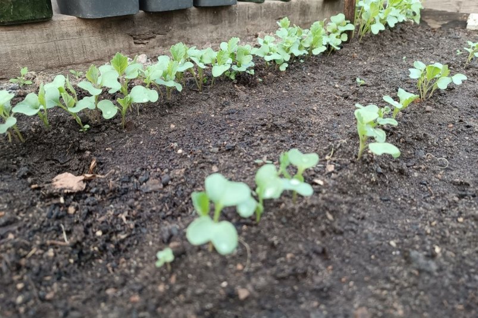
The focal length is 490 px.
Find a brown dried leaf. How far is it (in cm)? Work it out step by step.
Location: (68, 182)
Endpoints: (52, 180), (86, 184)
Span in the image = √((86 − 52)² + (184 − 180)²) = 34 px
Actual span ≈ 3.0 cm
Distance = focal length × actual span / span in the image = 490 × 3.0 / 34 = 43.2 cm
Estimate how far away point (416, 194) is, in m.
0.431
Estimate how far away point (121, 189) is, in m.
0.425
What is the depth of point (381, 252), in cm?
36.2
